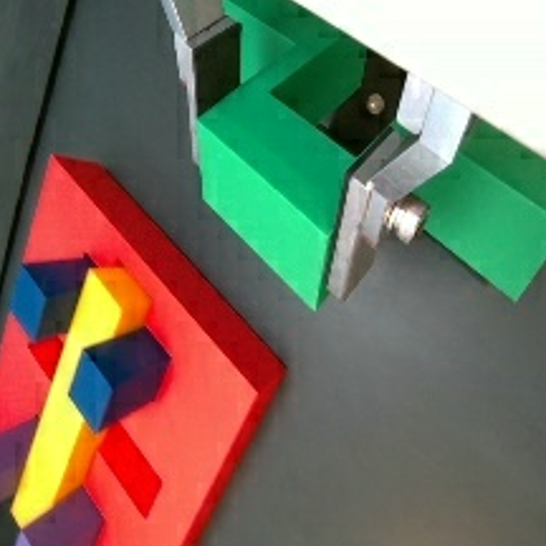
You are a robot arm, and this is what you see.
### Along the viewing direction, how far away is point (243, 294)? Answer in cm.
31.7 centimetres.

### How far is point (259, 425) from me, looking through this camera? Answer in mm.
318 millimetres.

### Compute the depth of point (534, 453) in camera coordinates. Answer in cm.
24.3 centimetres.

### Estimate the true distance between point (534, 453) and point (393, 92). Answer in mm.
187 millimetres.

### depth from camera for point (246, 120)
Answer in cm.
15.1 centimetres.

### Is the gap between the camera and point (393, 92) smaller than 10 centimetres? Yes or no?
No.

